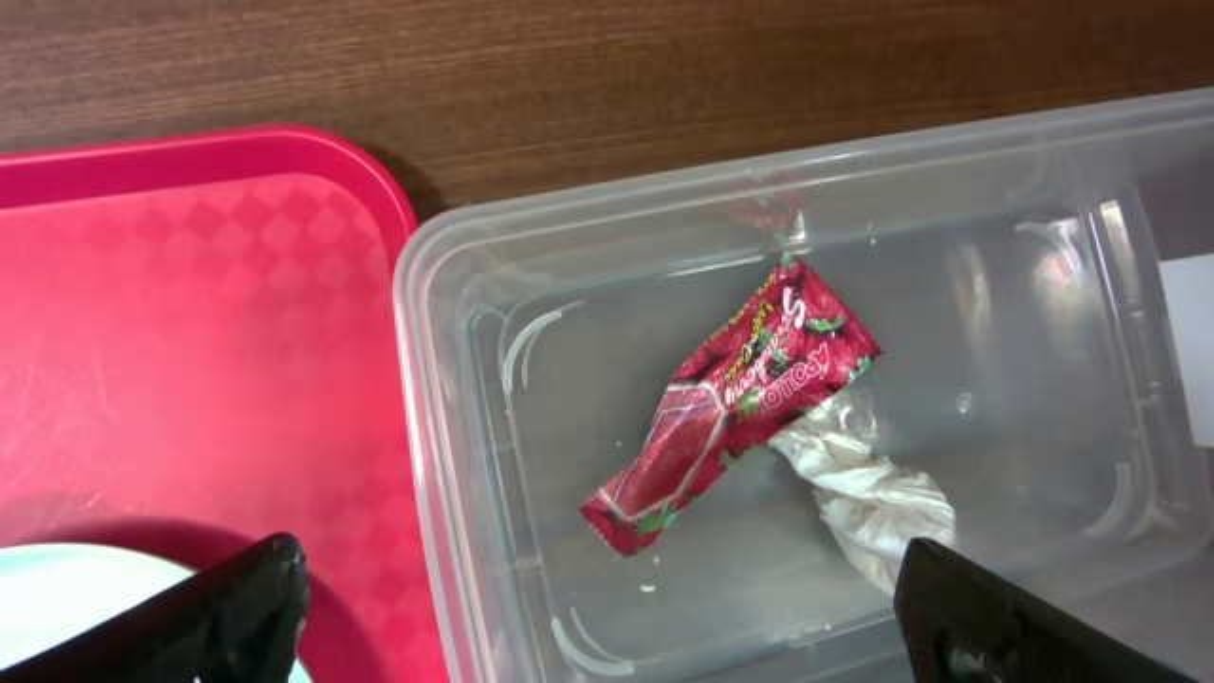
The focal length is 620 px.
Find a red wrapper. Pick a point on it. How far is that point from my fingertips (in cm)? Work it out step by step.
Where the fingertips would meet: pixel (600, 565), depth: about 9.5 cm
Red wrapper: pixel (731, 406), depth: about 24.2 cm
Forward = object depth - fingertip depth = 24.2 - 9.5 = 14.7 cm
Right of the fingertips: about 5.1 cm
Down from the fingertips: about -0.8 cm
Straight-line distance = sqrt(forward^2 + right^2 + down^2) = sqrt(14.7^2 + 5.1^2 + (-0.8)^2) = 15.6 cm
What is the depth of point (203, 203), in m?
0.234
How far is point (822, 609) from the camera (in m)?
0.261
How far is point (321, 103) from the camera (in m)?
0.246
